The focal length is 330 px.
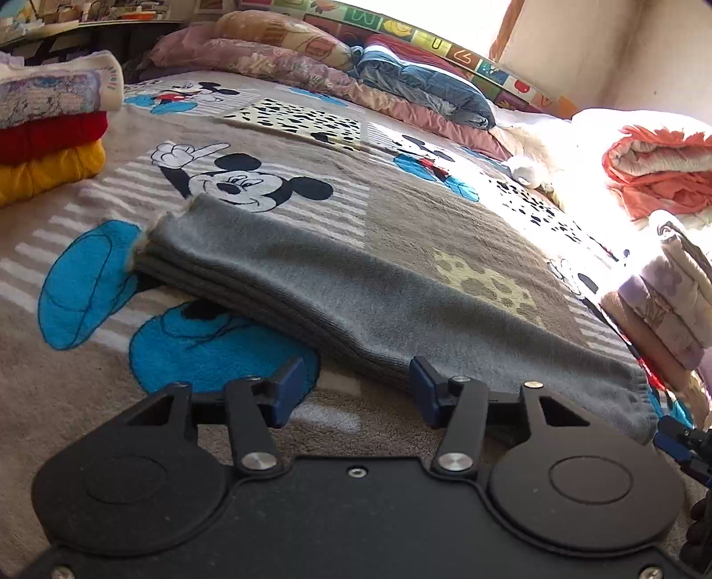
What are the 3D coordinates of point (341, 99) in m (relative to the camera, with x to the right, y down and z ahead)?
(-0.056, -0.636, 0.998)

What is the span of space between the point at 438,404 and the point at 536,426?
1.35 inches

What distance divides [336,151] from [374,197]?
16.2 cm

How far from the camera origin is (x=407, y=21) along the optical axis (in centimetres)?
122.0

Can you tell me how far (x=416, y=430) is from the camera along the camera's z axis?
0.185 metres

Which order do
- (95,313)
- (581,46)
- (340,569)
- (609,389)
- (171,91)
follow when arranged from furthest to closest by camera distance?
(581,46)
(171,91)
(609,389)
(95,313)
(340,569)

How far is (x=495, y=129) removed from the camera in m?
1.125

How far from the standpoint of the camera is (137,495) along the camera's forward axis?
1.66 inches

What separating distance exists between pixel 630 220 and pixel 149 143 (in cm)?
108.9

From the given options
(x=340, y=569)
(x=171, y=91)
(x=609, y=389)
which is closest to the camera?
(x=340, y=569)

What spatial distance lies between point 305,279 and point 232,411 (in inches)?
6.38

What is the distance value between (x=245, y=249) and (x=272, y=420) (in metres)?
0.174

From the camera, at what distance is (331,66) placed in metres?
1.029

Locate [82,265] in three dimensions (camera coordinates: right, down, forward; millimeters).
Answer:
(-204, -16, 183)

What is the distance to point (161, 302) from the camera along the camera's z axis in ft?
0.626

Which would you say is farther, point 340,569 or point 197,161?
point 197,161

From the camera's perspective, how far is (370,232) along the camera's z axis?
0.349 metres

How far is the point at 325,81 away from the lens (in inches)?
38.81

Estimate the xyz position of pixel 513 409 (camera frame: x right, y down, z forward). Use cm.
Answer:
(4.7, 3.7, 8.8)

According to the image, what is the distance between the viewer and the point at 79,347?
0.141 meters

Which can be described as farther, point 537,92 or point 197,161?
point 537,92

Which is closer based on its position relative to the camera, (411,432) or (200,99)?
(411,432)

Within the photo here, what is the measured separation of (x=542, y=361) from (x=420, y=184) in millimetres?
374
